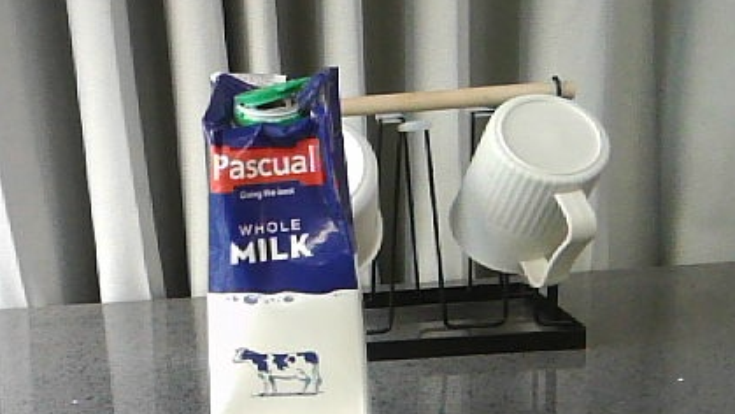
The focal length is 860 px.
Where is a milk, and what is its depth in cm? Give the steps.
Location: (290, 297)
Edge pixels: (207, 295), (356, 287)
Size in pixels = √((356 − 207)² + (295 − 287)²) = 149 px
Actual size ≈ 6.5 cm
Depth = focal length × actual size / size in pixels = 860 × 6.5 / 149 = 37.5 cm
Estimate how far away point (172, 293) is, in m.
0.816
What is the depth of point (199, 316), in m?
0.736
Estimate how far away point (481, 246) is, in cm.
59.4
